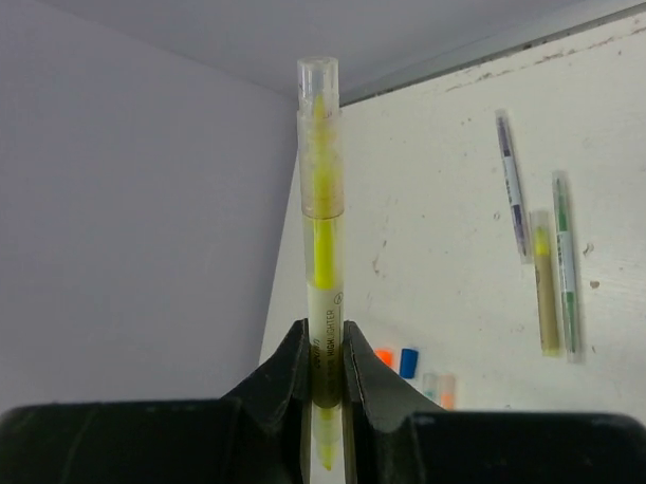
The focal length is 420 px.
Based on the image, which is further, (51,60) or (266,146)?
(266,146)

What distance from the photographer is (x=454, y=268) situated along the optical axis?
0.423 m

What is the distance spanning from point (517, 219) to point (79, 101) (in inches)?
25.33

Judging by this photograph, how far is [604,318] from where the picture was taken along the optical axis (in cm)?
29.5

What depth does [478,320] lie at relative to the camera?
38.7 centimetres

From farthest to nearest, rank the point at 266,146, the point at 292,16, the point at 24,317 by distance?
the point at 266,146, the point at 24,317, the point at 292,16

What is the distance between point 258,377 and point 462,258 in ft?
1.175

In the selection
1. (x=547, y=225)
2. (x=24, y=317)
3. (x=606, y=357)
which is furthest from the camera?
(x=24, y=317)

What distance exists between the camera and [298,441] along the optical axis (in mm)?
82

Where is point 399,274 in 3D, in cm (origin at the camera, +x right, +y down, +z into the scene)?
(9.1, 3.9, 49.3)

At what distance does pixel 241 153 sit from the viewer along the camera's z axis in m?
0.775

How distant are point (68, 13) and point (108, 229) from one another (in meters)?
0.326

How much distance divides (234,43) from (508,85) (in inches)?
15.47

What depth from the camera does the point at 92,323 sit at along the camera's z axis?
68.3 centimetres

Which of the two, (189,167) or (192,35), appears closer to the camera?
(192,35)

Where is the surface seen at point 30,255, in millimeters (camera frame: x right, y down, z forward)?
(-444, 20, 632)

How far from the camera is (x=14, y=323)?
63.1 centimetres

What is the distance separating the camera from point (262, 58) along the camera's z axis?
2.091 feet

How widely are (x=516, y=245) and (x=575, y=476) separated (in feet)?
1.218

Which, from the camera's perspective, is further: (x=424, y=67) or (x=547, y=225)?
(x=424, y=67)

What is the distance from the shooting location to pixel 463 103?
1.478ft

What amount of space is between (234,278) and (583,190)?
611 millimetres

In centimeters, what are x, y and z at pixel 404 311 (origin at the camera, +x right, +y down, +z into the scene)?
(9.4, 8.0, 47.5)
